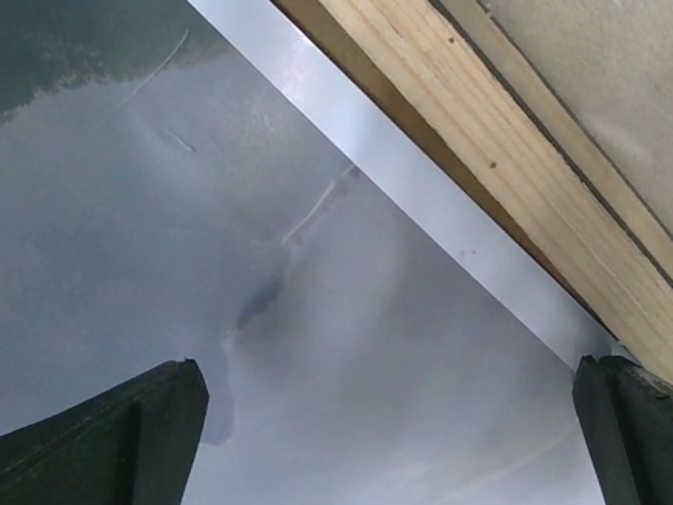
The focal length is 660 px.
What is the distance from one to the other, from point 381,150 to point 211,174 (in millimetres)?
39

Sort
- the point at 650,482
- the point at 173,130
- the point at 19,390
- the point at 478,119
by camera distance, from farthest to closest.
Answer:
the point at 19,390 → the point at 173,130 → the point at 478,119 → the point at 650,482

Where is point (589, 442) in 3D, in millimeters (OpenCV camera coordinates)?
(58, 43, 144)

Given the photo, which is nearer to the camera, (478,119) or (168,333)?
(478,119)

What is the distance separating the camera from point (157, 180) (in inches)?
6.08

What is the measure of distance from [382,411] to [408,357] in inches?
0.69

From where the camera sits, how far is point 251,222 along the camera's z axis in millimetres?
153

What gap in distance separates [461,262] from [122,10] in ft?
0.28

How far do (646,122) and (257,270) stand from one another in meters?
0.09

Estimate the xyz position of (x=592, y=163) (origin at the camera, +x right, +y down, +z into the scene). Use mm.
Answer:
(52, -18, 129)

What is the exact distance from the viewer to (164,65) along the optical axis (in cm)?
14.4

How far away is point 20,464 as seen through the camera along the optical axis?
0.09 m

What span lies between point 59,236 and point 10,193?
14 mm

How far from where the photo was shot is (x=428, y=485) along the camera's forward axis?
169 mm

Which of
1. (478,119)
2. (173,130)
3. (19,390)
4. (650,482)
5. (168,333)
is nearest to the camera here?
(650,482)

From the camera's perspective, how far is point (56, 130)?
0.16 meters

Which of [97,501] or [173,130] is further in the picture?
[173,130]

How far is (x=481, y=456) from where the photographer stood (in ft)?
0.53

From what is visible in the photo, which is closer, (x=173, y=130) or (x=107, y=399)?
(x=107, y=399)

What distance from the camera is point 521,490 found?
0.16 m

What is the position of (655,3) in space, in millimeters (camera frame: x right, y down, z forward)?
(60, -47, 118)

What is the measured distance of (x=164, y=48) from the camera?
0.14 metres

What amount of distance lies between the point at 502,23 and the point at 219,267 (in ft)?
0.27
